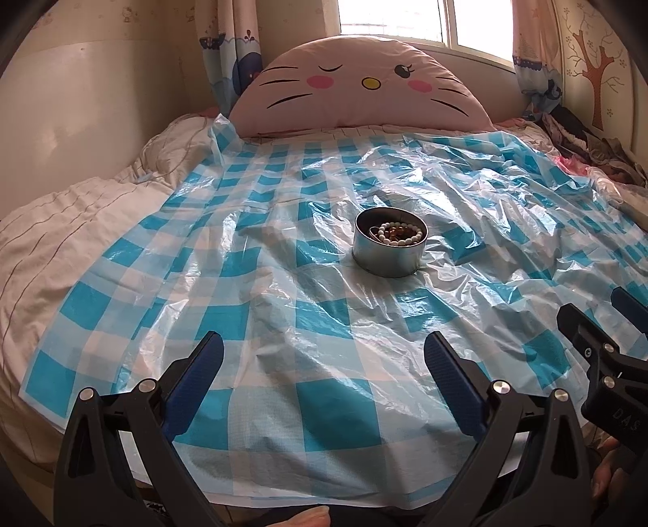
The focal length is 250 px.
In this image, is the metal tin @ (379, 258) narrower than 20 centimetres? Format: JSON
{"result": true}
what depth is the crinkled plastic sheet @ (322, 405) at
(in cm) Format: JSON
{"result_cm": 16.0}
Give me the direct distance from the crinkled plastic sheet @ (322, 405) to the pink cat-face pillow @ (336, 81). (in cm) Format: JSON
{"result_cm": 100.8}
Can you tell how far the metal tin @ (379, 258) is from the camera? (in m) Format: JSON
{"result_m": 0.297}
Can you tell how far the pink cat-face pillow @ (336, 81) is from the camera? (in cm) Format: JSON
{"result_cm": 76.9}
